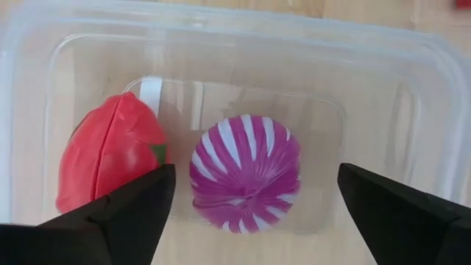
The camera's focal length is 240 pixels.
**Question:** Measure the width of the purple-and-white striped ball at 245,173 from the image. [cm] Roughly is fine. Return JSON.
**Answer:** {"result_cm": 5}

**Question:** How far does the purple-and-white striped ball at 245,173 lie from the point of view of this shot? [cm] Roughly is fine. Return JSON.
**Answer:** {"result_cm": 10}

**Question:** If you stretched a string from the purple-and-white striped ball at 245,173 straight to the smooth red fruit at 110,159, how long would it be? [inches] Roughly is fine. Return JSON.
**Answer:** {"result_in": 2}

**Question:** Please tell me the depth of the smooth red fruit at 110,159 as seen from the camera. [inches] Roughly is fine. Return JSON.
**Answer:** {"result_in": 4}

